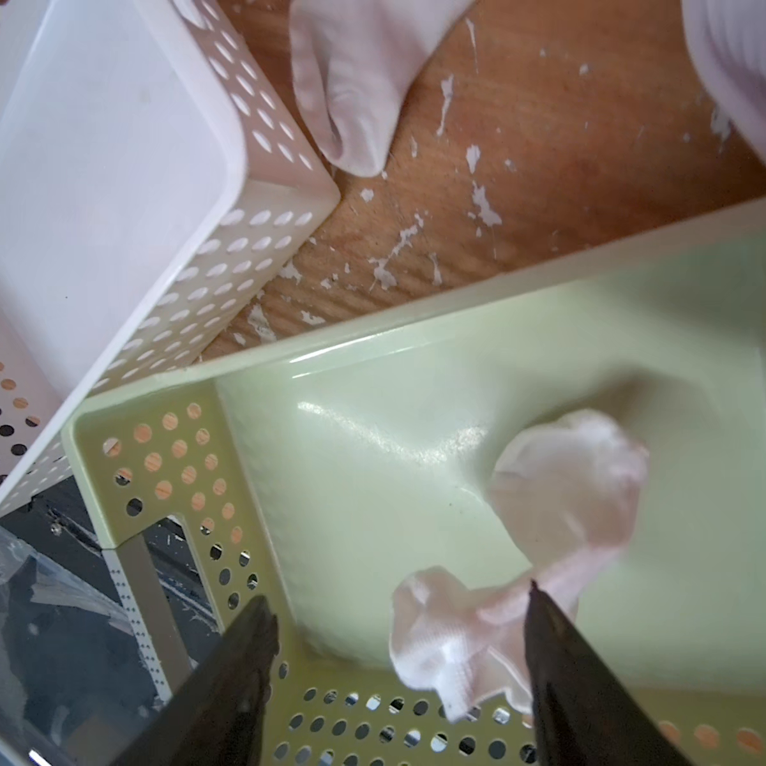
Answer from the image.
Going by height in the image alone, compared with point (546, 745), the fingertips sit higher.
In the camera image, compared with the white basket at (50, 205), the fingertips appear lower.
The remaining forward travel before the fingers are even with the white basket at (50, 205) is 22.8 centimeters.
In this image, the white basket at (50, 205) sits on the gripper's left.
